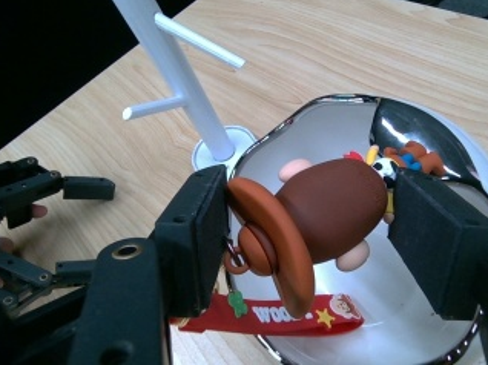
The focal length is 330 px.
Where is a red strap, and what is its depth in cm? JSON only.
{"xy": [250, 316], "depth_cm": 14.6}
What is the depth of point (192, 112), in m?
0.236
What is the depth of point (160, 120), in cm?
35.1
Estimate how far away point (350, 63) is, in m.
0.326
